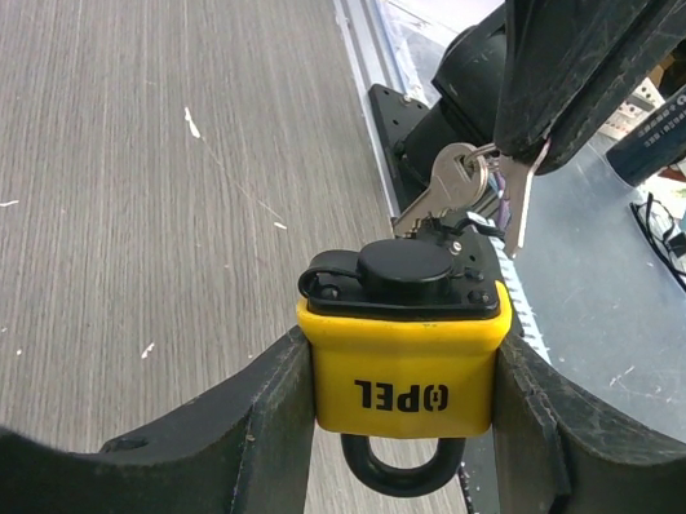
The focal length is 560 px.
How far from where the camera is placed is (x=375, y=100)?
513 millimetres

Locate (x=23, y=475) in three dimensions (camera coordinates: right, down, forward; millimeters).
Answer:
(-23, 16, 42)

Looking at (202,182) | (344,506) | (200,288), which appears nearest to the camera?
(344,506)

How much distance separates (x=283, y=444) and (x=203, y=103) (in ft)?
1.100

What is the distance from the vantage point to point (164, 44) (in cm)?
41.4

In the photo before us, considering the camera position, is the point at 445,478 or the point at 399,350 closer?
the point at 399,350

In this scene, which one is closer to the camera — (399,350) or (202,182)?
(399,350)

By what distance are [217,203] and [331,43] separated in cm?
26.7

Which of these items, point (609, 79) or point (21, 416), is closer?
point (609, 79)

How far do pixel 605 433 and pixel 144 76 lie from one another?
37.9cm

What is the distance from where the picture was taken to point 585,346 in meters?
0.475

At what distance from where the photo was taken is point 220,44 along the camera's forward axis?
449 millimetres

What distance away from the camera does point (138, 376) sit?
267 millimetres

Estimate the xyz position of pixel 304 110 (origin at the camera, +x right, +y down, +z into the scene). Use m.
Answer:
(-0.029, -0.117, 0.456)

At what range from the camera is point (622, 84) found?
122 mm

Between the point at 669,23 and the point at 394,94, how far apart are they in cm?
42.8

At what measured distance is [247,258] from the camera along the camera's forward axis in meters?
0.340

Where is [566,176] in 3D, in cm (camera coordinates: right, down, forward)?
(27.9, -10.1, 67.0)

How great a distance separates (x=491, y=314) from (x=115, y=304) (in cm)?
21.4

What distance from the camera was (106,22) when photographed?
1.295ft

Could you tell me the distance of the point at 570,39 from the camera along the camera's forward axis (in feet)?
0.399

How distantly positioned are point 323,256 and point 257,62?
37.0 centimetres

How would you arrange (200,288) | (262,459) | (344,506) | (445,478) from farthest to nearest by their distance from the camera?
(200,288), (344,506), (445,478), (262,459)
